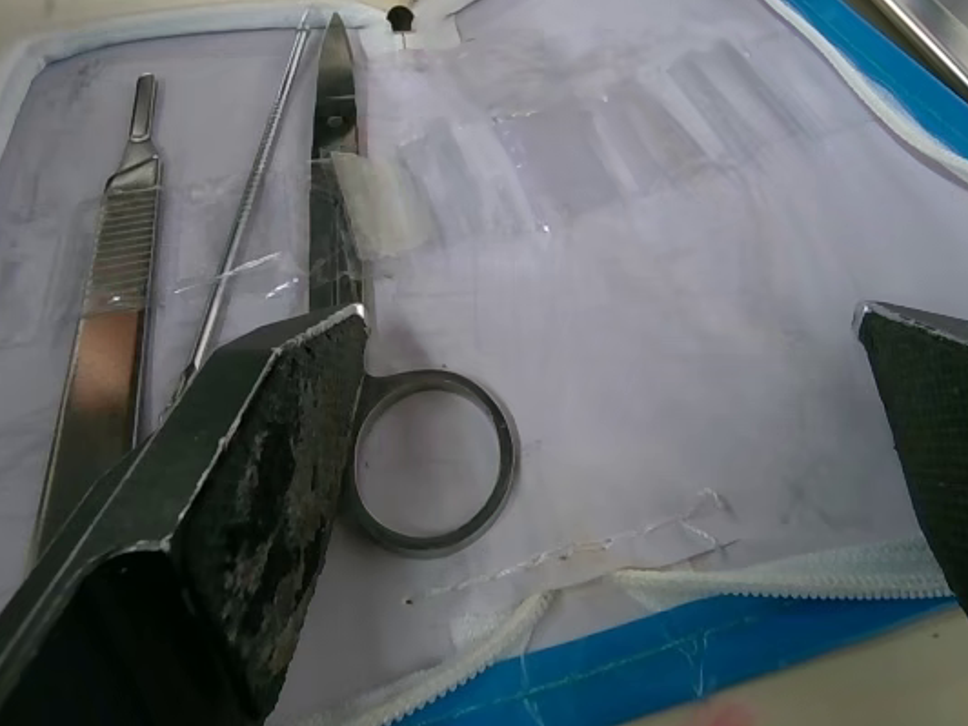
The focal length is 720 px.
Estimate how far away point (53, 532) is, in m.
0.085
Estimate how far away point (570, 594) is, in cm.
8.4
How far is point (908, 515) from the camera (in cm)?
8.5
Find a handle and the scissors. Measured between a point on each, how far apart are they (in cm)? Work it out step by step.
Handle: pixel (384, 392), depth ≈ 10.2 cm
Scissors: pixel (339, 273), depth ≈ 11.3 cm
Gap in the image plane ≈ 2.0 cm
Depth gap = 11.3 - 10.2 = 1.1 cm
Straight-line distance = √(gap in the image plane² + depth gap²) = √(2.0² + 1.1²) = 2.3 cm
